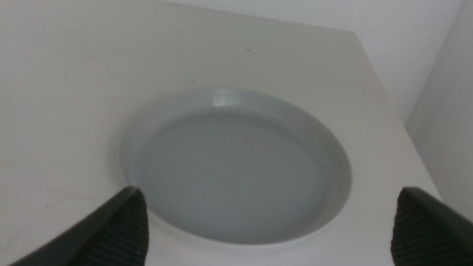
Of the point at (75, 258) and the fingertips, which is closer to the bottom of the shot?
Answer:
the point at (75, 258)
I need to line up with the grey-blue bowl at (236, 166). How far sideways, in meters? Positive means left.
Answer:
0.021
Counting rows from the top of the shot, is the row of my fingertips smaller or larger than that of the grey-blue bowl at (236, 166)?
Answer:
larger
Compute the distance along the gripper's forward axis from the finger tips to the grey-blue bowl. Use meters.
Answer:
0.200
